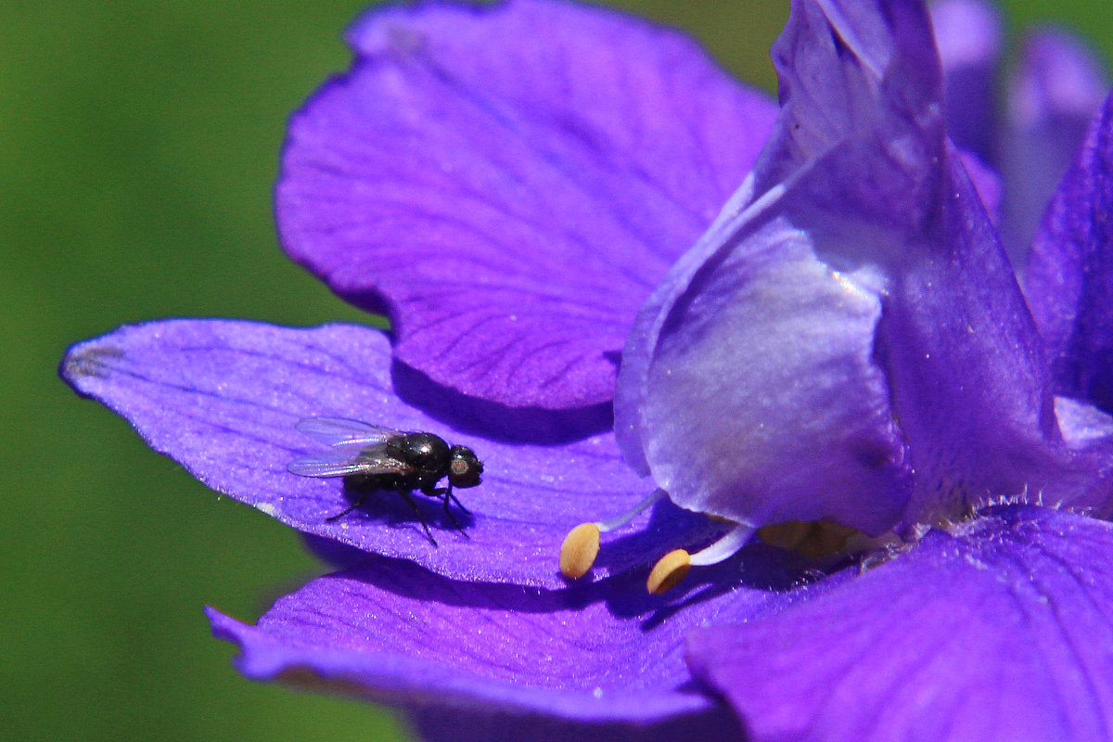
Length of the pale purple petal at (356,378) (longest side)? approximately 1.7 centimeters
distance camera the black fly approximately 5.4 centimeters
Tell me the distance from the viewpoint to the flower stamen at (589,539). approximately 5.1 centimeters
